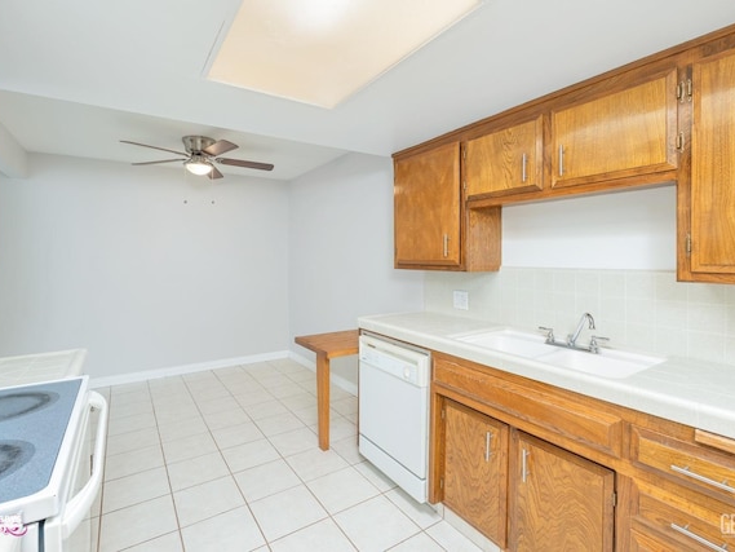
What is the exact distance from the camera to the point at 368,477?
2341 mm

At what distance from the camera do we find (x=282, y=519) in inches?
77.6

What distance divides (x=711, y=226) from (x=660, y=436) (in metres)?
0.73

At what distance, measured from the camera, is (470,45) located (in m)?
1.38

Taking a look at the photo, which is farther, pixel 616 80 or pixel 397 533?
pixel 397 533

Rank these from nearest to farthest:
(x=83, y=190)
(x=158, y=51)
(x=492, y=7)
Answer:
(x=492, y=7), (x=158, y=51), (x=83, y=190)

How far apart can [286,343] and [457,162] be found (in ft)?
11.6

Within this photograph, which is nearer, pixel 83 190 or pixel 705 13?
pixel 705 13

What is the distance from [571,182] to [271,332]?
13.1ft

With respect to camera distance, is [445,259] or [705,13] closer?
[705,13]

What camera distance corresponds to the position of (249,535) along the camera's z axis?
185 centimetres

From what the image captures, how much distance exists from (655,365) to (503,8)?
1427 mm

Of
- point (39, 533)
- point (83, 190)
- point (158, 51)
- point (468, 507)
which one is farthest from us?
point (83, 190)

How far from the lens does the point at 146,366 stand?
13.3 feet

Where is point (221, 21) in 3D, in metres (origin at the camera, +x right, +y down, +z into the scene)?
(-0.49, -0.85, 1.23)

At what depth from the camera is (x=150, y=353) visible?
13.3 ft

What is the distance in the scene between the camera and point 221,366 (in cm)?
449

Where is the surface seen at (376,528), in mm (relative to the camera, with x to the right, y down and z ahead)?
(44, 1294, 1922)

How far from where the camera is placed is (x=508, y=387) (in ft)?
5.19

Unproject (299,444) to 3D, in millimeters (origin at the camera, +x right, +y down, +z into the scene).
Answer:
(-507, 1235, 2737)

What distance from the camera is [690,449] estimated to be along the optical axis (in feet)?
3.60

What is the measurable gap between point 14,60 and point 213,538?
2278 mm

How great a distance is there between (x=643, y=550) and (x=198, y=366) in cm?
426
